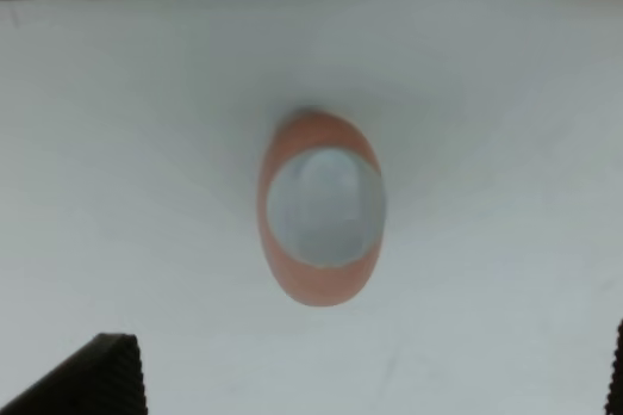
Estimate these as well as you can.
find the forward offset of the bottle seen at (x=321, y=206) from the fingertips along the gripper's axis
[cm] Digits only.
4.5
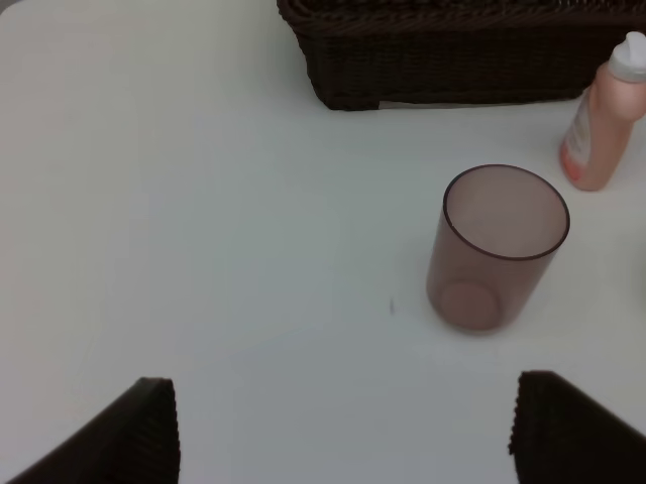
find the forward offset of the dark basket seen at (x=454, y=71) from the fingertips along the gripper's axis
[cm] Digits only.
40.7
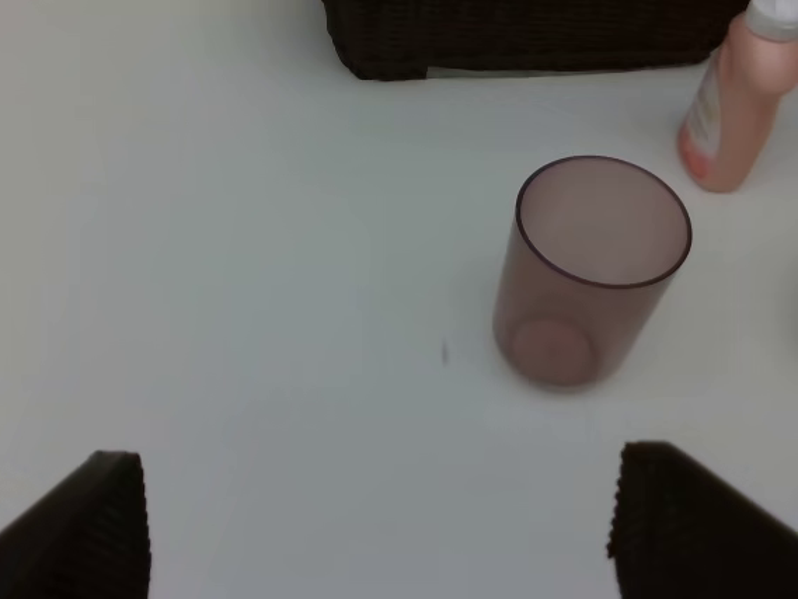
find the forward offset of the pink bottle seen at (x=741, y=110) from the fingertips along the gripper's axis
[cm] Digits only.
32.7
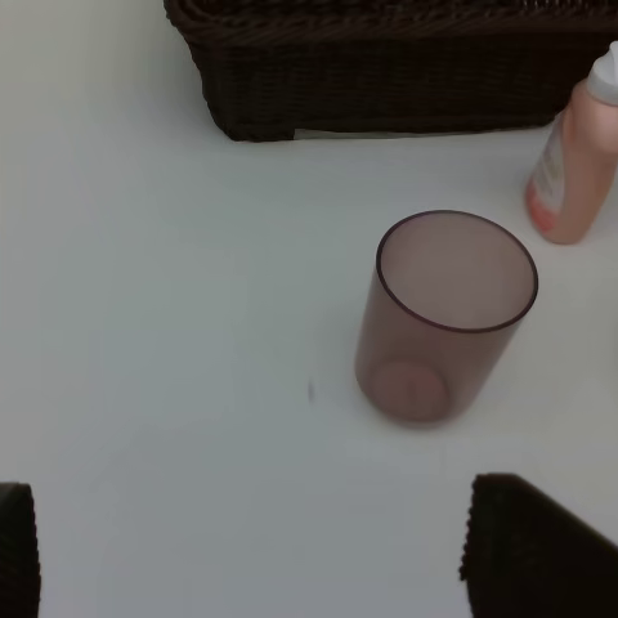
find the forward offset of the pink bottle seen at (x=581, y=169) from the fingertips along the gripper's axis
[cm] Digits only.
32.8
